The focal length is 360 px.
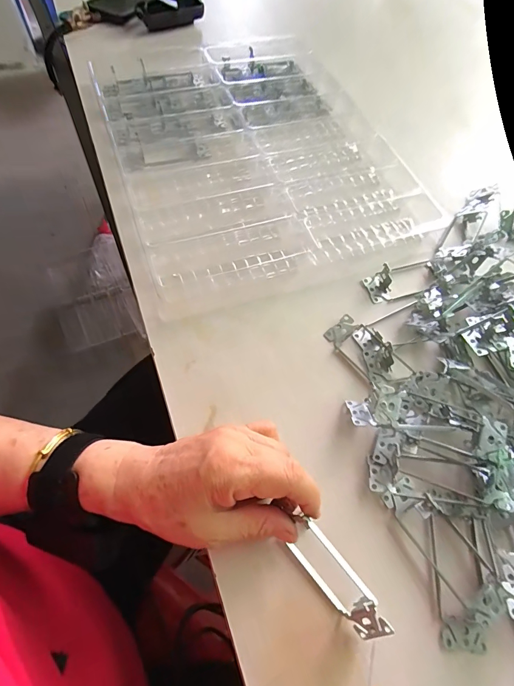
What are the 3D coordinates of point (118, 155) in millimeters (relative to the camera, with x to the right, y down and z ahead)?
(-174, -235, 447)

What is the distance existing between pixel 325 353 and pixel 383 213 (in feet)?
0.703

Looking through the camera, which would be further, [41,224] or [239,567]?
[41,224]

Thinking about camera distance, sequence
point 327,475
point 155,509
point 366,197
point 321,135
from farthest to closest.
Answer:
1. point 321,135
2. point 366,197
3. point 327,475
4. point 155,509

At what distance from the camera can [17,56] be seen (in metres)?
2.025

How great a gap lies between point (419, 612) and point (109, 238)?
4.230 feet

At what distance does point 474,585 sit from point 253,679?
17.3 cm

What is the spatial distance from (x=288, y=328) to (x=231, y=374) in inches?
3.02

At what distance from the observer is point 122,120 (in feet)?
1.541

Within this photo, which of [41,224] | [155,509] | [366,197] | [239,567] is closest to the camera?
[155,509]

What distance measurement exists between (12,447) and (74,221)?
4.906ft

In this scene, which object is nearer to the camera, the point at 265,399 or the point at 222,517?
the point at 222,517

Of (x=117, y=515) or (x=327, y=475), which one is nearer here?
(x=117, y=515)

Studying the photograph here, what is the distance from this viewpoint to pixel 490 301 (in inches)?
14.41

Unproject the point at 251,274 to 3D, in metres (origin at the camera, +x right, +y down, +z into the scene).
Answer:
(-0.006, -0.073, 0.381)

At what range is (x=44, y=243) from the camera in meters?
1.495

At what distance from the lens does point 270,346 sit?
1.150 feet

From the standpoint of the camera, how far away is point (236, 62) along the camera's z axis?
1.742ft

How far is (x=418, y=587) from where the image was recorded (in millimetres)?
270

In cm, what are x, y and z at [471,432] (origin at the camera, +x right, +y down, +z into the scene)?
(18.9, 7.8, 31.3)

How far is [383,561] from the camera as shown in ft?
0.906

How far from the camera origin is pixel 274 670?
237 millimetres

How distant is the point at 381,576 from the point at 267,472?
0.135m
